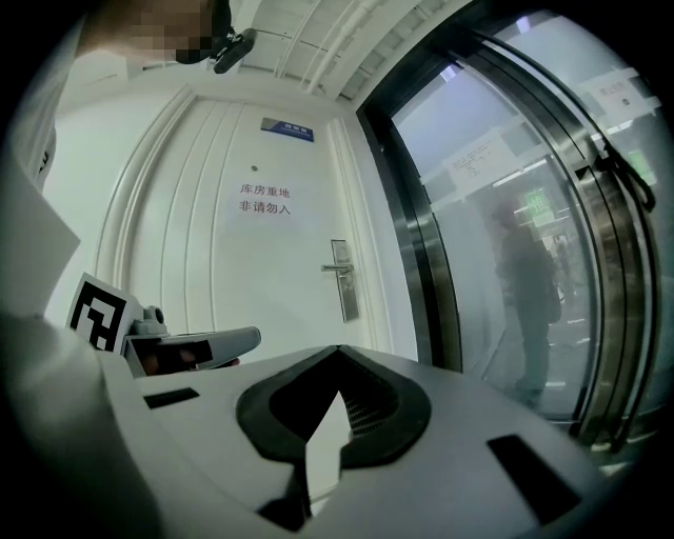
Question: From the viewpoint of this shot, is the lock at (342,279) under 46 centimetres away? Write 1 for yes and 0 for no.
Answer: 0

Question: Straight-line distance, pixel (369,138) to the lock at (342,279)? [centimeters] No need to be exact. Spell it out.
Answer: One hundred one centimetres.

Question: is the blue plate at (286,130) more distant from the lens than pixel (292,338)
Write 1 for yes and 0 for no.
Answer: 1

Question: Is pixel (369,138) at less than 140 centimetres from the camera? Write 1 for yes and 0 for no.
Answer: 1

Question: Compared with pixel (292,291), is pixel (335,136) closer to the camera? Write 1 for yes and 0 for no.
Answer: 0

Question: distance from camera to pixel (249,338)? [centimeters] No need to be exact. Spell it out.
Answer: Sixteen centimetres.

